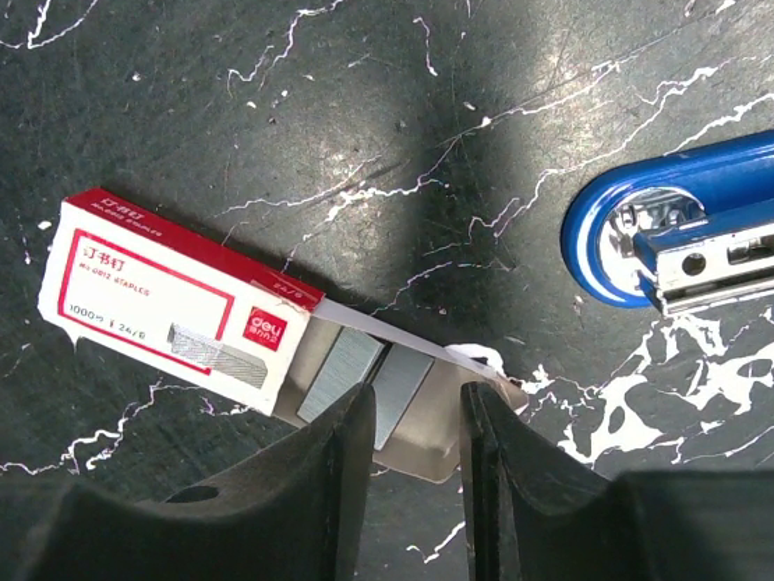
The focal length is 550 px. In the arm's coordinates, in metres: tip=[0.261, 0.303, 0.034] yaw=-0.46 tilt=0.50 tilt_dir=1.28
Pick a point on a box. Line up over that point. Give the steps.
Box: at (137, 284)
Going straight down, the gripper lands at: (422, 370)
Gap right in the image ≈ -0.074 m
Gap up in the image ≈ 0.028 m
Image right, in the arm's axes = (cos(yaw), sin(yaw)) = (cos(-0.46), sin(-0.46)) = (0.896, -0.444)
Image up, in the arm's axes = (-sin(yaw), cos(yaw)) = (0.444, 0.896)
Move = gap right × image right + gap up × image up = -0.074 × (0.896, -0.444) + 0.028 × (0.444, 0.896) = (-0.054, 0.058) m
Goal = tip + move = (0.261, 0.303) + (-0.054, 0.058) = (0.207, 0.361) m
Length of the move = √((-0.054)² + 0.058²) = 0.079 m
Lined up already (within 0.02 m)? 0.079 ≥ 0.02, so no
